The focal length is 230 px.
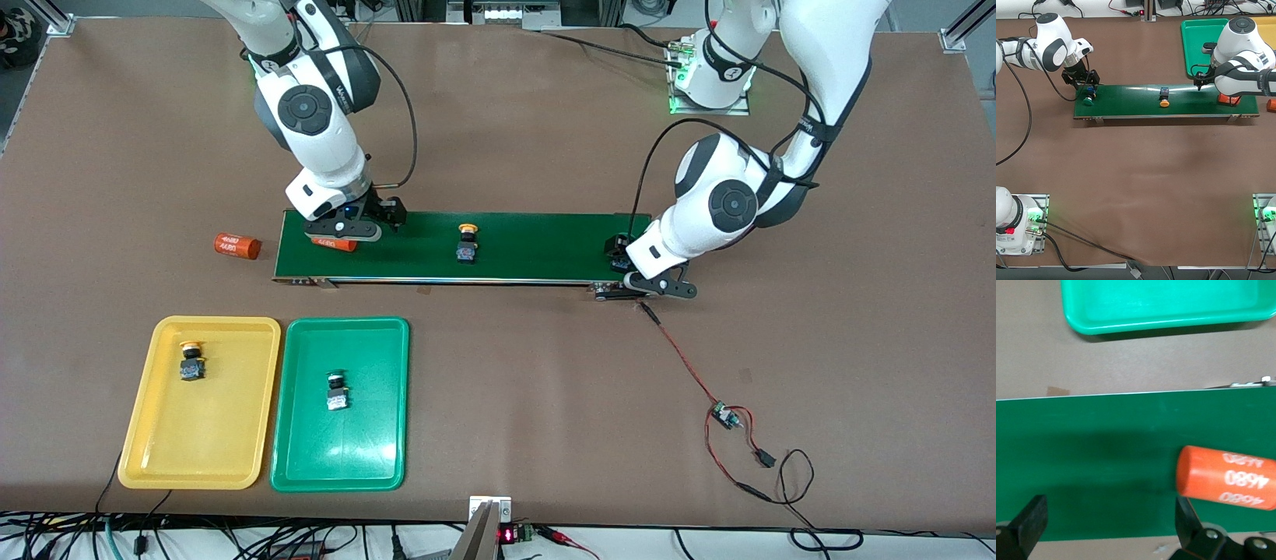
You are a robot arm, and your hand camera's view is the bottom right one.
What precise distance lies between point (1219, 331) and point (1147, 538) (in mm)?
289

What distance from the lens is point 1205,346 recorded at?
28.4cm

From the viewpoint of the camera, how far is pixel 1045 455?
0.22 m

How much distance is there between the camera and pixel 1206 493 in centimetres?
19.6

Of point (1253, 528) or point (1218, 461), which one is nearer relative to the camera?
point (1218, 461)

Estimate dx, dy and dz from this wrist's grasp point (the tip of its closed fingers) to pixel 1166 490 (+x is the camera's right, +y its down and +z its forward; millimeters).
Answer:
(47, 11, 66)

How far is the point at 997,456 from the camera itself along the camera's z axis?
0.22 metres

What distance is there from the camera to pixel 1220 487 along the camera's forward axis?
0.19m

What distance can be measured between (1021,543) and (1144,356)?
23.4 cm

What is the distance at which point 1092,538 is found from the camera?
23.2cm

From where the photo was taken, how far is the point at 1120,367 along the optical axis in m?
0.28

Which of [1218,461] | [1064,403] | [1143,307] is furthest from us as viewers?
[1143,307]

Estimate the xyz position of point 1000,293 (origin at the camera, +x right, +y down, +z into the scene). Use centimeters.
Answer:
(-16.8, -15.7, 27.2)

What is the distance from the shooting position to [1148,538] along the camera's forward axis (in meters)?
0.31

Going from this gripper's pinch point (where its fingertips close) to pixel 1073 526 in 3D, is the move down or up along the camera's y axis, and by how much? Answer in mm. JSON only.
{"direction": "down", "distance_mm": 49}

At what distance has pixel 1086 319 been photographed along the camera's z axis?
0.885ft

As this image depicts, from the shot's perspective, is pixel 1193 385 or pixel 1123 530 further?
pixel 1193 385

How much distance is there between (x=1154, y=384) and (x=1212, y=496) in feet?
0.49

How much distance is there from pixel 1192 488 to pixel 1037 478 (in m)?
0.15

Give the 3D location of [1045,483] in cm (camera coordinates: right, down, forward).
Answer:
(-9.2, 6.4, 22.6)

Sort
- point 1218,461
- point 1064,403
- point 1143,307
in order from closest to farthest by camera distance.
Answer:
point 1218,461
point 1064,403
point 1143,307

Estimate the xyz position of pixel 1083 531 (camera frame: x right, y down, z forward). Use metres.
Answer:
(-0.054, 0.116, 0.231)

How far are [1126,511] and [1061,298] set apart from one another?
0.26 metres

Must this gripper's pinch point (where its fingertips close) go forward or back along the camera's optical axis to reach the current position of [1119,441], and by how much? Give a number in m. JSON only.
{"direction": "forward", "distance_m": 0.060}

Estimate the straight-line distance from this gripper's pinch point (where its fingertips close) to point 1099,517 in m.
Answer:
0.08

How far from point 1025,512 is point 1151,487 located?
0.430 ft
